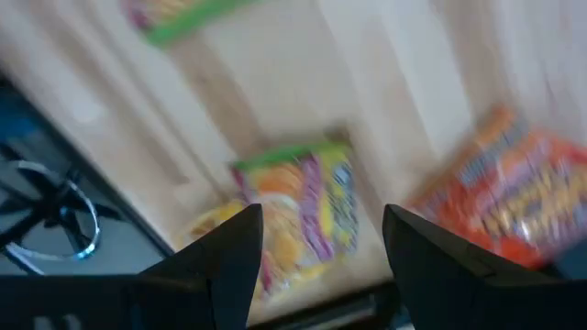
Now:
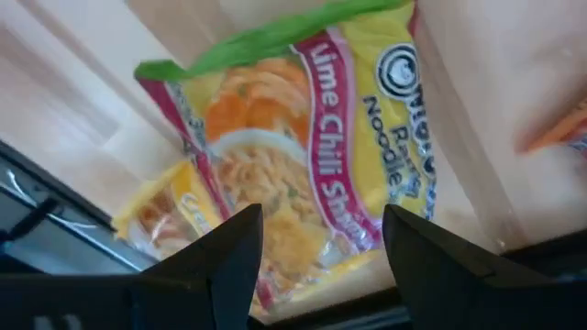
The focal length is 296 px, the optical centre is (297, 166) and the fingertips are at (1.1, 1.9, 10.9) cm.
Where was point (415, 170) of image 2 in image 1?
[346, 217]
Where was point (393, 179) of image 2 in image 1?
[336, 220]
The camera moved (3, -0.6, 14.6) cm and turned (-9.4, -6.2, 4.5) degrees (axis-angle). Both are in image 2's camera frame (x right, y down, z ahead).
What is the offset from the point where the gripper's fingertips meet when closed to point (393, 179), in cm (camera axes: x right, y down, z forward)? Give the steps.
In image 1: (336, 220)
Lens distortion: small, but the shift is too small to rely on once the turn is undone
Estimated depth ≈ 13.6 cm
Right of the camera = (x − centre x) × depth / focal length = (393 − 297) × 13.6 / 296 = 4.4 cm
Down from the camera = (y − centre y) × depth / focal length = (179 − 166) × 13.6 / 296 = 0.6 cm
Offset = (right, down, depth) − fingertips = (4.4, 0.6, 13.6) − (1.1, 1.9, 10.9) = (3.3, -1.3, 2.7) cm
If I closed now, would that point be between the fingertips? no
